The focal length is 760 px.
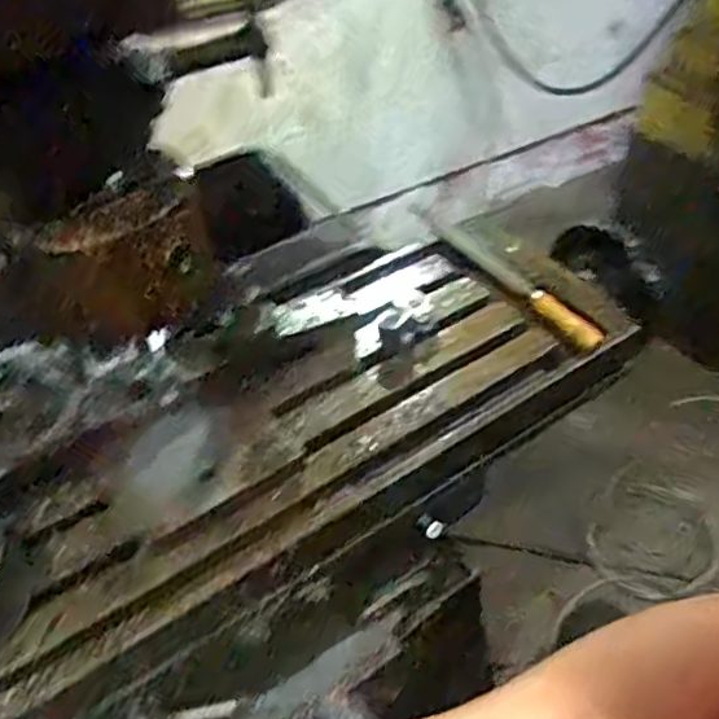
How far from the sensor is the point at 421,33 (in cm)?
195.8

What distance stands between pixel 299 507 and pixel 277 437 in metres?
0.067

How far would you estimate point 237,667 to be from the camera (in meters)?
0.609

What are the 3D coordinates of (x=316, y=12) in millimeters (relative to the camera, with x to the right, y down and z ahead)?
(-91, -822, 1944)

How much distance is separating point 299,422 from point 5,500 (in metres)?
0.217

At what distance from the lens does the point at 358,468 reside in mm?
591

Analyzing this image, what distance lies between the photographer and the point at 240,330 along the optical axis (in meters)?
0.646

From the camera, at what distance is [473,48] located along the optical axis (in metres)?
2.021

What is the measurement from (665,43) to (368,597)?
176.5cm

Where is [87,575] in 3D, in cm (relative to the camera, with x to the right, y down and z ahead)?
(-18.4, 15.1, 53.5)

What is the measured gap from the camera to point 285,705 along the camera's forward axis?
0.608m

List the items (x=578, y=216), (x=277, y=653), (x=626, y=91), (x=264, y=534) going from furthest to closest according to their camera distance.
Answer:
(x=578, y=216), (x=626, y=91), (x=277, y=653), (x=264, y=534)

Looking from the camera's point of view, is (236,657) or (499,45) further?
(499,45)

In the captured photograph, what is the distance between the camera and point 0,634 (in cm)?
50.5

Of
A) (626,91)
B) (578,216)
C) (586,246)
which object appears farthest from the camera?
(578,216)

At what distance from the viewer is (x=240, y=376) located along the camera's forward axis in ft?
2.077

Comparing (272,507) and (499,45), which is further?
(499,45)

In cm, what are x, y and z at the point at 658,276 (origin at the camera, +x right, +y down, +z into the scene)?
(31.7, -8.5, 78.5)

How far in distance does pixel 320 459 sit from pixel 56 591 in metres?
0.202

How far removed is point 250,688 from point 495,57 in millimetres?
1842

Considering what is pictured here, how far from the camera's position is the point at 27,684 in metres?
0.483

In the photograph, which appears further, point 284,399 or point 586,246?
point 586,246

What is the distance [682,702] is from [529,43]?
256.9cm
